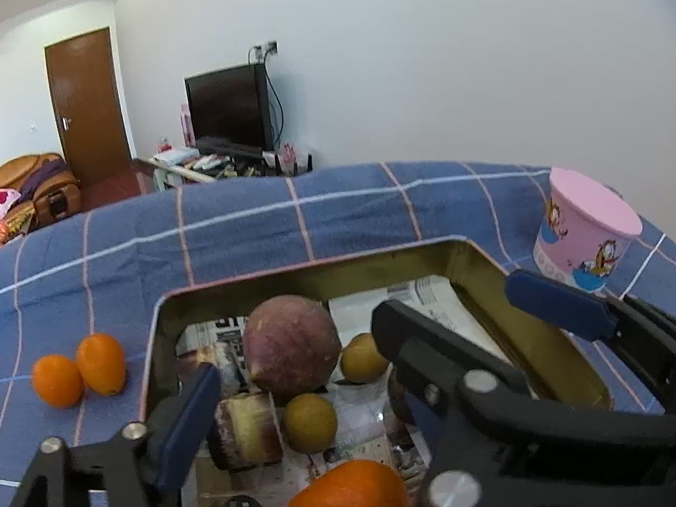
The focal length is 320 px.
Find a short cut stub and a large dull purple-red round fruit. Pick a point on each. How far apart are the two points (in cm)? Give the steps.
Short cut stub: pixel (246, 430), depth ≈ 11.5 cm
Large dull purple-red round fruit: pixel (291, 348), depth ≈ 13.4 cm
Offset in the image plane ≈ 3.6 cm
Depth offset = 13.4 - 11.5 = 1.9 cm
Distance = √(offset in the image plane² + depth offset²) = √(3.6² + 1.9²) = 4.1 cm
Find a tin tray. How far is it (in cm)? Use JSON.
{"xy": [310, 271], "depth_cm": 18.4}
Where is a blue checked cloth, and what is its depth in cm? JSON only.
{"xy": [244, 242], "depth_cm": 22.5}
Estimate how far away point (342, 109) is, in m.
1.135
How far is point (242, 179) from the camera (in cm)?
24.5
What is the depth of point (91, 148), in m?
2.905
